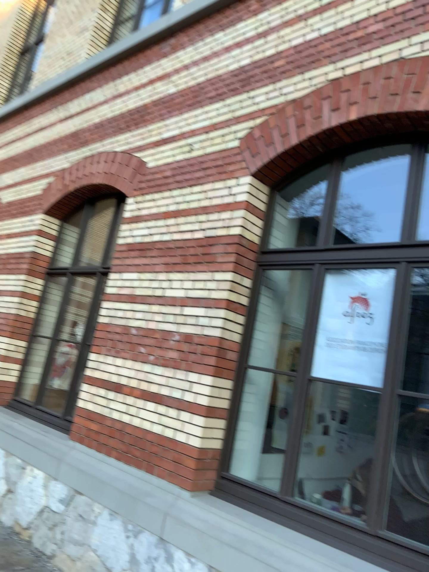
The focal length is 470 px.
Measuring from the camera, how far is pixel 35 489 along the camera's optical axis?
4070 mm

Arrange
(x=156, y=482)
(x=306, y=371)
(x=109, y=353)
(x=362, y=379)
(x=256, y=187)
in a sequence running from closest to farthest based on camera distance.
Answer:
(x=362, y=379) < (x=306, y=371) < (x=156, y=482) < (x=256, y=187) < (x=109, y=353)

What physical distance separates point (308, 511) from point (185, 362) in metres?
1.28

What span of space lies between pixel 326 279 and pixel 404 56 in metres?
1.50

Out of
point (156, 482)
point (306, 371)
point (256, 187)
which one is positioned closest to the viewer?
point (306, 371)

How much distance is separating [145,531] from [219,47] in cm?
397

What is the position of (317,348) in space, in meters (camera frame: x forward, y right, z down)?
(3.19, 0.70, 0.46)

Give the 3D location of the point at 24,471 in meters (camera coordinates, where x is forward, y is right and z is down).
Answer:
(4.24, -1.69, 1.71)

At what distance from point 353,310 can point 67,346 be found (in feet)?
10.3

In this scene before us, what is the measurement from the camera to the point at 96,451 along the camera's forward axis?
3.82 metres

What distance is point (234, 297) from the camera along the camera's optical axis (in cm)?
355

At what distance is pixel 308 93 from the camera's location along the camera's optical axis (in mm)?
3426

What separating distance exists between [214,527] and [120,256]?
2.42 meters

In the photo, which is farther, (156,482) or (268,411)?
(268,411)

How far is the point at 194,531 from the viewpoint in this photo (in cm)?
293

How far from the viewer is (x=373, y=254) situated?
3055 millimetres

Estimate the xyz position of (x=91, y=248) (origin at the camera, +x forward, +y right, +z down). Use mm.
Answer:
(4902, -1263, -329)

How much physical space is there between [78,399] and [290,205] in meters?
2.72

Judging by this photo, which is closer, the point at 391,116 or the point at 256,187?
the point at 391,116

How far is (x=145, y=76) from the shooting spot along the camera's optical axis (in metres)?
4.90

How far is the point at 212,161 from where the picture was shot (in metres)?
3.91

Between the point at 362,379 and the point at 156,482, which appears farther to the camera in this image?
the point at 156,482

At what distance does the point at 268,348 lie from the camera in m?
4.25
